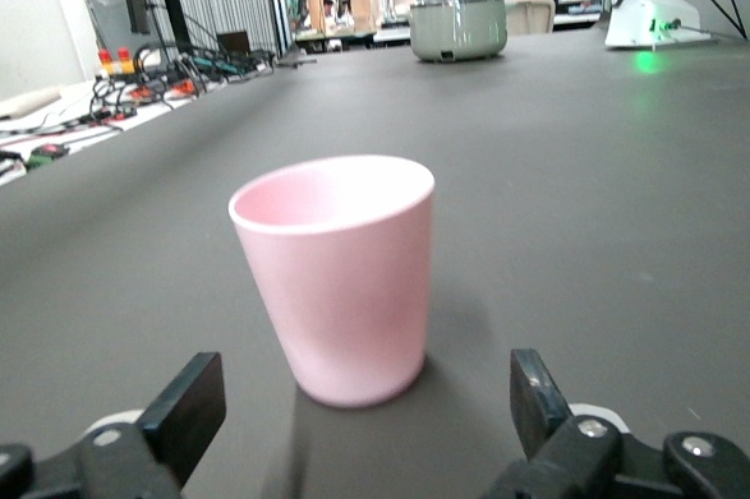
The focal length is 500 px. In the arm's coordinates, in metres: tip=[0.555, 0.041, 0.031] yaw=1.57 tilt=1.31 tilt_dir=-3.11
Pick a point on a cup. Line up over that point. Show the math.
Cup: at (336, 271)
Where the gripper would land: (380, 442)
Offset right in the picture: about -0.006 m
Offset up in the picture: about 0.009 m
Picture right, in the arm's axes = (cos(yaw), sin(yaw)) = (cos(1.57), sin(1.57)) = (0.001, 1.000)
Picture up, in the arm's axes = (-sin(yaw), cos(yaw)) = (-1.000, 0.001)
Move = offset right * picture right + offset up * picture up = -0.006 * (0.001, 1.000) + 0.009 * (-1.000, 0.001) = (-0.009, -0.006) m
New position = tip + move = (0.555, 0.041) + (-0.009, -0.006) = (0.546, 0.035) m
Distance to move = sqrt((-0.009)^2 + (-0.006)^2) = 0.011 m
Lined up already (within 0.02 m)? 0.011 < 0.02, so yes
